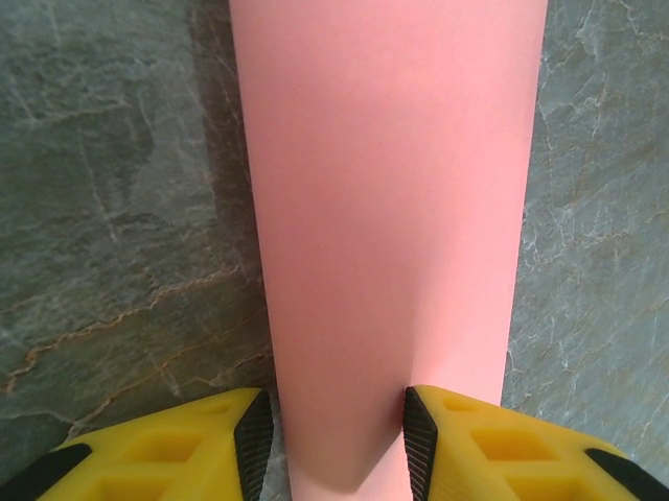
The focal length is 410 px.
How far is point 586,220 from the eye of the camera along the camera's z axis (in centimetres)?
14.7

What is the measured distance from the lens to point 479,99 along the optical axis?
3.70 inches

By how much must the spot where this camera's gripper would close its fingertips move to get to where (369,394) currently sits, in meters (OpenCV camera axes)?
(0.008, -0.002, 0.000)

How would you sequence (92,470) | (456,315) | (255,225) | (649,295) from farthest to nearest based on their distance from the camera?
(649,295), (456,315), (255,225), (92,470)

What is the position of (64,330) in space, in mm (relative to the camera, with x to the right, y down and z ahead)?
(-44, 13, 67)

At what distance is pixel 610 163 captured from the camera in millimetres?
145

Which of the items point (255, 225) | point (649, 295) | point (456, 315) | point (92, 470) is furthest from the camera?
point (649, 295)

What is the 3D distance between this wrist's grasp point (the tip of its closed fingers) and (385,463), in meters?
0.03

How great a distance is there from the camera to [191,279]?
0.08m

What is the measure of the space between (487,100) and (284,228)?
58 mm

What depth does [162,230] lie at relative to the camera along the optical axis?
7.1cm

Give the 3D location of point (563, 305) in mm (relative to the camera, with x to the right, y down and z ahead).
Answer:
(89, 21, 156)

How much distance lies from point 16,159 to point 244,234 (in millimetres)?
37

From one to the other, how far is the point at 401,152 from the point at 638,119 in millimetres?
118

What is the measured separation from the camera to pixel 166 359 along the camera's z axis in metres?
0.08

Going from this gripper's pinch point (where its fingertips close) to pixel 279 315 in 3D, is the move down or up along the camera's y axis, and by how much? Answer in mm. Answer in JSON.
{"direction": "up", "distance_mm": 21}

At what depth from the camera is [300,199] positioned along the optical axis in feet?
0.25

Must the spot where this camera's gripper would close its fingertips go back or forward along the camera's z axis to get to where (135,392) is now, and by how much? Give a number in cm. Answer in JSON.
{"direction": "back", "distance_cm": 1.7}

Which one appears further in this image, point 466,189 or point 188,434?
point 466,189

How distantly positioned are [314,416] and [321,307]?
29 millimetres

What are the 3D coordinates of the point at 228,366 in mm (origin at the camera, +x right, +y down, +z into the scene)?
(-21, 24, 86)

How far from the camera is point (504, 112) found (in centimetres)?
10.1

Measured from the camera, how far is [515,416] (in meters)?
0.07

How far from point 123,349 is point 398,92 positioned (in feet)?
0.23

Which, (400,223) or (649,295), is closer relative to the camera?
(400,223)

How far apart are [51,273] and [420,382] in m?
0.08
